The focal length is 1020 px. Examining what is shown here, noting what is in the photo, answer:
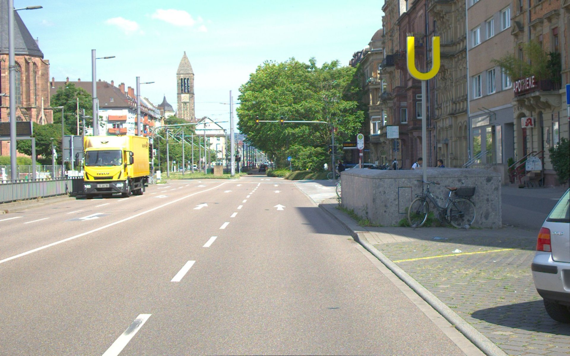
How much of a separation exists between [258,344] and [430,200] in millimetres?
15268

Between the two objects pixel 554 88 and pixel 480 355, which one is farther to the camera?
pixel 554 88

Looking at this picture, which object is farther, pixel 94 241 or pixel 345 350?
pixel 94 241

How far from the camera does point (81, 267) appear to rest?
14.8 m

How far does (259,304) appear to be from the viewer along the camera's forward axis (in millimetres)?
11026

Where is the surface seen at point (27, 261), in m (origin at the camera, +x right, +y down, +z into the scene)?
(-3.99, 1.35, 15.85)

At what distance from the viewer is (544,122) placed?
51841 mm

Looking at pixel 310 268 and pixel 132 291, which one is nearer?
pixel 132 291

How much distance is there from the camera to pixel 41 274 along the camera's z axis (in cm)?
1400

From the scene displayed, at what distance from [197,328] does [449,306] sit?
2.89 m

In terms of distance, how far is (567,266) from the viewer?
8.87 m

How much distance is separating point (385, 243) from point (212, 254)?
3846mm

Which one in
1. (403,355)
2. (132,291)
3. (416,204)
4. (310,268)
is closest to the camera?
(403,355)

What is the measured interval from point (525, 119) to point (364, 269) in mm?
42590

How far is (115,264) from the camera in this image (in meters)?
15.3

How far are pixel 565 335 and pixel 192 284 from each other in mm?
5349

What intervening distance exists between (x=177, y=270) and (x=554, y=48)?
36.2 meters

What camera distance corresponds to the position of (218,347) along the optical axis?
332 inches

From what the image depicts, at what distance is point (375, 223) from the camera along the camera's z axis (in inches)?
948

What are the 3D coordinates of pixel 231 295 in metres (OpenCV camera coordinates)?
(-0.60, 1.40, 11.82)

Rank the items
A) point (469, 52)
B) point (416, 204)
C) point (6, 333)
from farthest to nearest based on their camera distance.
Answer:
point (469, 52)
point (416, 204)
point (6, 333)

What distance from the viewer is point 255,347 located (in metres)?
8.46

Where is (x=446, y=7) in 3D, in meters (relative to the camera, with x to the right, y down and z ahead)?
(12.09, -12.25, 75.28)
